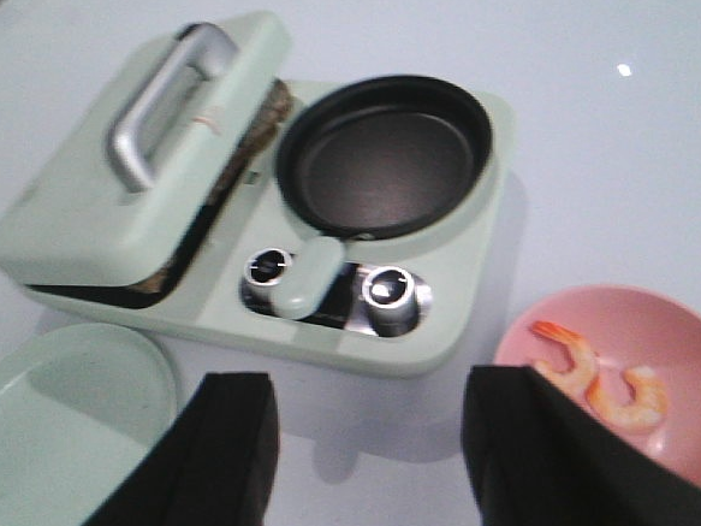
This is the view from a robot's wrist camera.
Depth estimate for point (47,515), please. The picture puts point (47,515) at a depth of 40.4 centimetres.
Looking at this photo, what's the depth of point (666,258)? Relative to the camera, point (666,258) sits at a depth of 42.8 centimetres.
With point (649,386) as zero, what's the depth of point (688,30)? In this image, point (688,30) is behind point (649,386) by roughly 20.6 centimetres.
How far does point (464,311) lie from the point of view of this shot? From the viewpoint of this photo, point (464,311) is 37.0 centimetres away.
